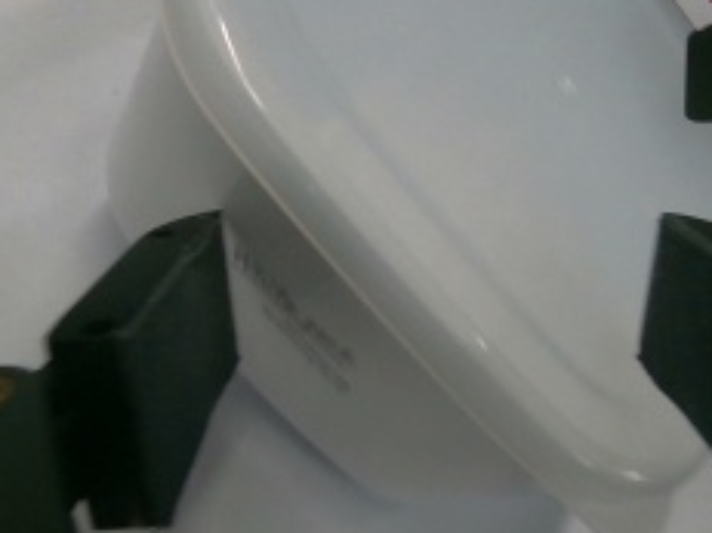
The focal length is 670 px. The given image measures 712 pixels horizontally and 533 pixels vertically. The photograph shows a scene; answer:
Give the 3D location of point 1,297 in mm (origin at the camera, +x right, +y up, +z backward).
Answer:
(-66, -6, -127)

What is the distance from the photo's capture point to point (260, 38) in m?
0.094

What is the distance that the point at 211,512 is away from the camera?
125 mm

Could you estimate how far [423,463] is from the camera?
0.122 m

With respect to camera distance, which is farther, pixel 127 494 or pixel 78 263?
pixel 78 263

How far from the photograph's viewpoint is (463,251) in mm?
98

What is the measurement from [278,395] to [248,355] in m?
0.011

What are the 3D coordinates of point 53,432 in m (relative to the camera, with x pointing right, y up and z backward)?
(-0.029, -0.016, -0.065)

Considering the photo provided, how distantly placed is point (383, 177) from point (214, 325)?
32 millimetres

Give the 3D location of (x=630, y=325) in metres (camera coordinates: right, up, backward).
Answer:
(0.043, -0.009, -0.101)

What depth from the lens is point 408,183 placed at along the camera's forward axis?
9.9 centimetres

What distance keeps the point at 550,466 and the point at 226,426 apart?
6.9 centimetres

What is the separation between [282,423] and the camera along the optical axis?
0.139 metres

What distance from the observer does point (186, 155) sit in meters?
0.101

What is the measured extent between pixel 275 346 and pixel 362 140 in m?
0.041

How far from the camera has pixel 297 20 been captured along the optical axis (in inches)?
3.99

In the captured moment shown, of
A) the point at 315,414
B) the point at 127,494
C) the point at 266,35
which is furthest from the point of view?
the point at 315,414

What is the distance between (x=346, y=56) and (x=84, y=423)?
0.213ft

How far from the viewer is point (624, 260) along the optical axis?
10.9cm

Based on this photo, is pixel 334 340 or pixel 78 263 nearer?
pixel 334 340

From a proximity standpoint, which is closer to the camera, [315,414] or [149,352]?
[149,352]

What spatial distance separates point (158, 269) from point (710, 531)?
0.563ft

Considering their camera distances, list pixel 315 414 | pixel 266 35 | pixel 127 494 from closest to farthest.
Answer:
pixel 127 494
pixel 266 35
pixel 315 414
